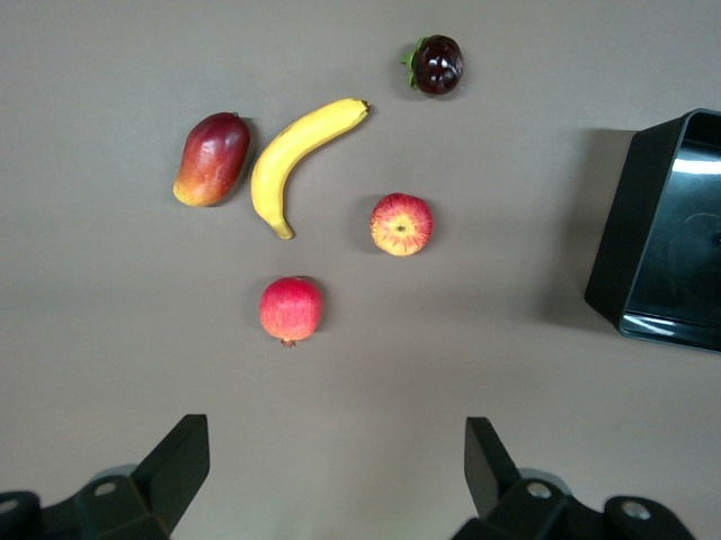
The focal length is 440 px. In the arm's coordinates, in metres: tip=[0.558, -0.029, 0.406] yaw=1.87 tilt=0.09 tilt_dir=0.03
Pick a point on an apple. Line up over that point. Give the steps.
Apple: at (401, 222)
Spot straight below the gripper: (364, 266)
Error right in the image ~ 0.045 m
Error up in the image ~ 0.061 m
Image right, in the arm's axes = (cos(yaw), sin(yaw)) = (cos(1.87), sin(1.87)) = (-0.295, 0.956)
Image up, in the arm's axes = (-sin(yaw), cos(yaw)) = (-0.956, -0.295)
Move = error right * image right + error up * image up = 0.045 * (-0.295, 0.956) + 0.061 * (-0.956, -0.295) = (-0.072, 0.025) m
Goal = tip + move = (0.558, -0.029) + (-0.072, 0.025) = (0.486, -0.004) m
Length of the move = sqrt((-0.072)**2 + 0.025**2) = 0.076 m
Already lined up (within 0.02 m)? 0.076 >= 0.02, so no
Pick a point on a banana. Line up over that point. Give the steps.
Banana: at (294, 159)
Spot straight below the gripper: (364, 266)
Error right in the image ~ -0.078 m
Error up in the image ~ 0.135 m
Image right, in the arm's axes = (cos(yaw), sin(yaw)) = (cos(1.87), sin(1.87)) = (-0.295, 0.956)
Image up, in the arm's axes = (-sin(yaw), cos(yaw)) = (-0.956, -0.295)
Move = error right * image right + error up * image up = -0.078 * (-0.295, 0.956) + 0.135 * (-0.956, -0.295) = (-0.106, -0.114) m
Goal = tip + move = (0.558, -0.029) + (-0.106, -0.114) = (0.452, -0.143) m
Length of the move = sqrt((-0.106)**2 + (-0.114)**2) = 0.156 m
Already lined up (within 0.02 m)? 0.156 >= 0.02, so no
